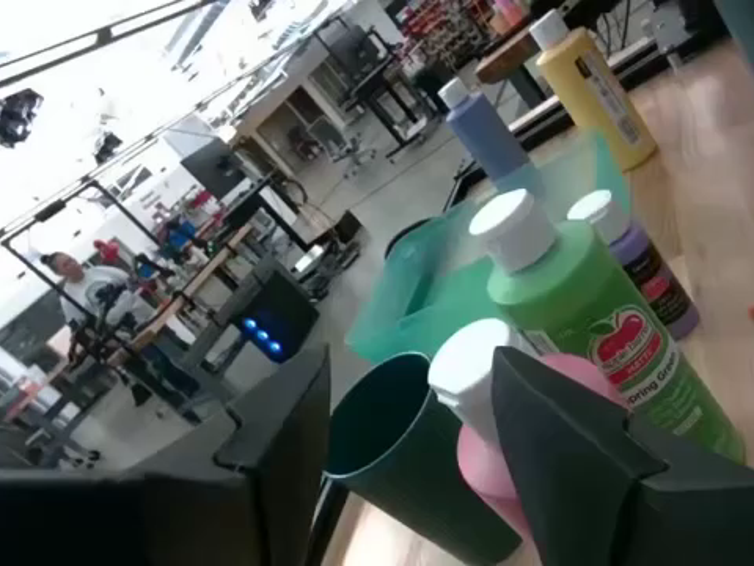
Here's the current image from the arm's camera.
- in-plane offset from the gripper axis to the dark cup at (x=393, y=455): 0 in left, 4 in down
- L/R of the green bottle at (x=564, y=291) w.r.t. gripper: right
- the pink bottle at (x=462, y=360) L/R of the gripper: right
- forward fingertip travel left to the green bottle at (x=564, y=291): 3 in
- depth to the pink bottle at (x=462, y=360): 5 in
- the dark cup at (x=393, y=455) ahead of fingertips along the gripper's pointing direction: 4 in
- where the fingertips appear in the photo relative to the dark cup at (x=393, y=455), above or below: above
